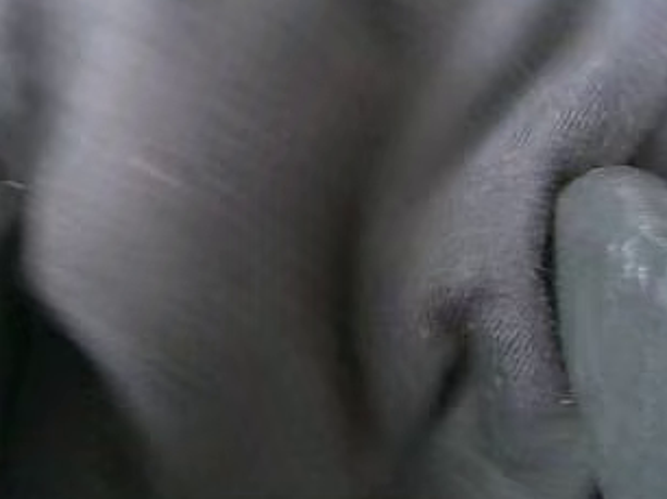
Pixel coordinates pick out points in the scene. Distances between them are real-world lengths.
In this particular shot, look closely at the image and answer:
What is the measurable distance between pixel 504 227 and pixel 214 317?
0.031 meters

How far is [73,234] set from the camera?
0.270ft

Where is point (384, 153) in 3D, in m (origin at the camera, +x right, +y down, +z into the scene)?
(0.005, -0.011, 0.100)

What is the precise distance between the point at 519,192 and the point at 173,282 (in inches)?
1.45

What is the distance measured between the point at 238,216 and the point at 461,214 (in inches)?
0.95

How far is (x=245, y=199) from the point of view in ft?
0.290

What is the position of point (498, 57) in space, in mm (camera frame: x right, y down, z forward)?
(18, -22, 102)

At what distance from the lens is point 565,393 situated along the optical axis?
96 millimetres

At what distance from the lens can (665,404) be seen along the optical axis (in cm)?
7.8

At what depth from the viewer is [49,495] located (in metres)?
0.085

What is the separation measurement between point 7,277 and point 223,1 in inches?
1.36

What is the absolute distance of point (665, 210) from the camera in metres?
0.078

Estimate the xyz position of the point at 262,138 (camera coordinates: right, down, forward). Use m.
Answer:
(-0.007, -0.011, 0.090)

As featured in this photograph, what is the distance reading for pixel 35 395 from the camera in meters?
0.084

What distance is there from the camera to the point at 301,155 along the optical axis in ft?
0.304

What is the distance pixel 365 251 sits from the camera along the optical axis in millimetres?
99
